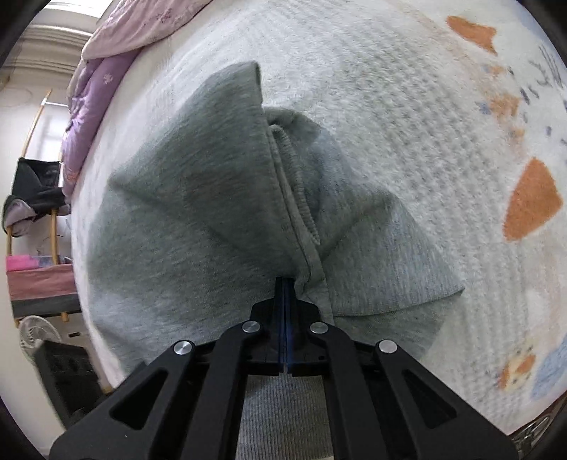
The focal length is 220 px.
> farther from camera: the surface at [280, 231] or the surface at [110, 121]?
The surface at [110, 121].
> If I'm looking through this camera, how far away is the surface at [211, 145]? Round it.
Approx. 10 cm.
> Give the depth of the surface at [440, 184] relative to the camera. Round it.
Approx. 11 cm.
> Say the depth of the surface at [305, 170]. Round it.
Approx. 13 cm.
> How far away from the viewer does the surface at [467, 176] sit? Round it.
Approx. 10 cm.
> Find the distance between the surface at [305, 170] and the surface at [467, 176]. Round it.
Approx. 11 cm.
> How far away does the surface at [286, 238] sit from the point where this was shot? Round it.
Approx. 11 cm.
